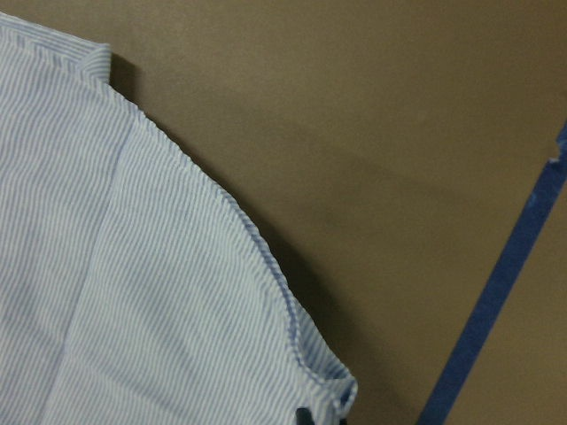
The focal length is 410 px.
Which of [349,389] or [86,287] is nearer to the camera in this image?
[349,389]

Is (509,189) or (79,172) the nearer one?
(509,189)

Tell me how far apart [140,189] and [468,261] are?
15.6cm

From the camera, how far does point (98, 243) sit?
0.21 m

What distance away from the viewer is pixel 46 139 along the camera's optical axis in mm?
209

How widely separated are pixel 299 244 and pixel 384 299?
4.6 cm

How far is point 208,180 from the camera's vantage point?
18.9 cm

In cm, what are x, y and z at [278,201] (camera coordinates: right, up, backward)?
(-0.3, 0.5, -19.8)

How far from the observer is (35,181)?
0.693 feet

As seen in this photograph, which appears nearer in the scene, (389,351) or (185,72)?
(389,351)

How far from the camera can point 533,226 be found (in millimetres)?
172

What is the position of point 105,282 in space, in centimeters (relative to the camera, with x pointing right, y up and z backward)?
(-9.0, -3.6, -20.7)

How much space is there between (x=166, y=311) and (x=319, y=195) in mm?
92

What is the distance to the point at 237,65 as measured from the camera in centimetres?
20.4

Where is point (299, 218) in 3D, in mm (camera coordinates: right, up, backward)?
(7, -3, -196)

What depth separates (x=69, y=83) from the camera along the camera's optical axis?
209mm

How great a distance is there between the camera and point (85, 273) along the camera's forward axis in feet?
0.69

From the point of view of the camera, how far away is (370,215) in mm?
188

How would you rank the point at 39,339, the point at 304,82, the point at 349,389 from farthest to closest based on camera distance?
the point at 39,339 > the point at 304,82 > the point at 349,389

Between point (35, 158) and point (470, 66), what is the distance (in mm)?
215

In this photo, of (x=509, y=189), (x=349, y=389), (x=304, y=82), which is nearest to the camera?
(x=349, y=389)

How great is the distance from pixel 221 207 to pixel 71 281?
0.311 ft

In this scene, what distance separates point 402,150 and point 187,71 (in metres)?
0.12
